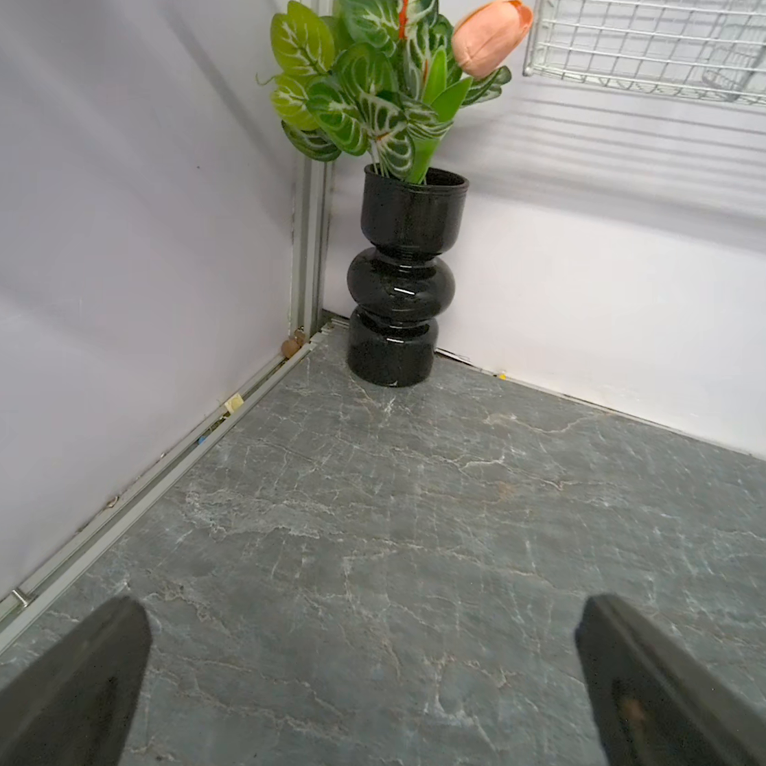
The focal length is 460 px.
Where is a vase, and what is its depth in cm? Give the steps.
Pixel: (400, 279)
Opposite edges: (387, 386), (413, 183)
Size in the image = sqrt((413 - 387)^2 + (386 - 183)^2) = 205 px
True size: about 17.8 cm
Depth = focal length * true size / size in the image = 460 * 17.8 / 205 = 39.9 cm
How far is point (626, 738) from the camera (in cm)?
7.8
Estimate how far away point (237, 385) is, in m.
0.493
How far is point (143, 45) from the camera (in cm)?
28.5
